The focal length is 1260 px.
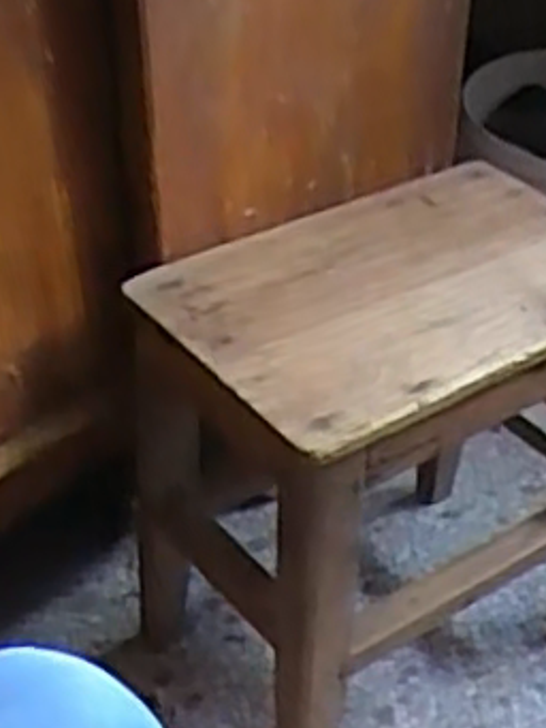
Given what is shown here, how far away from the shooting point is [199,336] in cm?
79.0

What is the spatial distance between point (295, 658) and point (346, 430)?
0.633ft

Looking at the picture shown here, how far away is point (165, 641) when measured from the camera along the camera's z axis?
3.362 ft

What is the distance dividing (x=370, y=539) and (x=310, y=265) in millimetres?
347

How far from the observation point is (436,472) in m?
1.17

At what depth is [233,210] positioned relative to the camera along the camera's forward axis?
875 mm

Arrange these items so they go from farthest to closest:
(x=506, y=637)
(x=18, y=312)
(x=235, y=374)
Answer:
(x=506, y=637), (x=18, y=312), (x=235, y=374)

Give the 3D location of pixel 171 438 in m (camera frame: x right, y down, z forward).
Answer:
(-0.071, 0.053, 0.889)

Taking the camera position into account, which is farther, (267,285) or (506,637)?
(506,637)

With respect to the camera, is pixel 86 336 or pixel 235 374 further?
pixel 86 336

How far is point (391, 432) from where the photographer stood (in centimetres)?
72.7

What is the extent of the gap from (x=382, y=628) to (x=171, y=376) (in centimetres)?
22.5

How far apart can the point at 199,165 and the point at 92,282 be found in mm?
106

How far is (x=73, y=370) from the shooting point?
87.6 centimetres

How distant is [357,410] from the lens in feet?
2.35

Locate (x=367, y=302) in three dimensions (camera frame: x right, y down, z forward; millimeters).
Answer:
(62, -40, 824)

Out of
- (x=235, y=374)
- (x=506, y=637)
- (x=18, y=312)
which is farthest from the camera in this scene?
(x=506, y=637)

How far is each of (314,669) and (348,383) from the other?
20.6 centimetres

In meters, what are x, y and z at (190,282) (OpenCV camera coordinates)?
(-0.053, -0.053, 0.841)

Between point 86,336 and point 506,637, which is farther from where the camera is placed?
point 506,637

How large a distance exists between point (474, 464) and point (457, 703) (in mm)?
282

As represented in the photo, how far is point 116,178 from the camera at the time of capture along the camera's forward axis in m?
0.83

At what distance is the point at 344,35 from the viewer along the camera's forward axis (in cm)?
95.7
